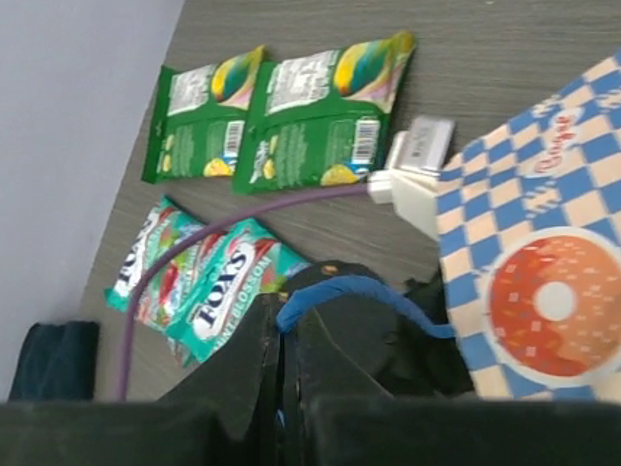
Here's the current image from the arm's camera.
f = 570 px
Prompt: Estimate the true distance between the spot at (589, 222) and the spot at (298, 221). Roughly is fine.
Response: Roughly 0.35 m

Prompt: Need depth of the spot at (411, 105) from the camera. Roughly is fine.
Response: Roughly 0.46 m

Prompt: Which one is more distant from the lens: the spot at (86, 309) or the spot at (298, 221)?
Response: The spot at (86, 309)

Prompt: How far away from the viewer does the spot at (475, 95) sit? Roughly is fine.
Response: Roughly 0.43 m

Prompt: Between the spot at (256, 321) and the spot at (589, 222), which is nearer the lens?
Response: The spot at (256, 321)

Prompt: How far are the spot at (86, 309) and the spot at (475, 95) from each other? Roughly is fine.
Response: Roughly 0.53 m

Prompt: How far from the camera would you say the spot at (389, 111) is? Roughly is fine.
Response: Roughly 0.46 m

